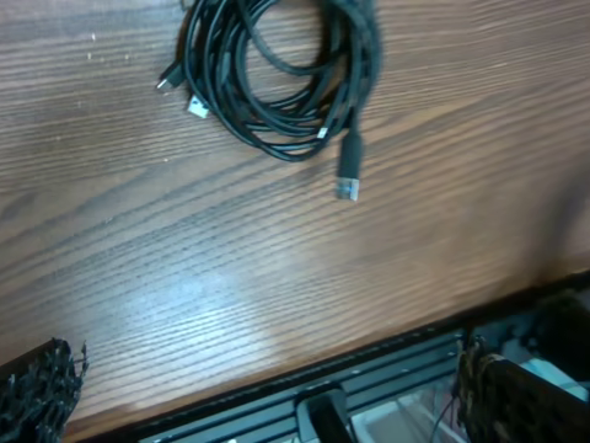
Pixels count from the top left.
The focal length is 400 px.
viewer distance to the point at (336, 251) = 12.8 inches
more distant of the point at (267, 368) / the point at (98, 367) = the point at (267, 368)
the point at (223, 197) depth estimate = 10.9 inches
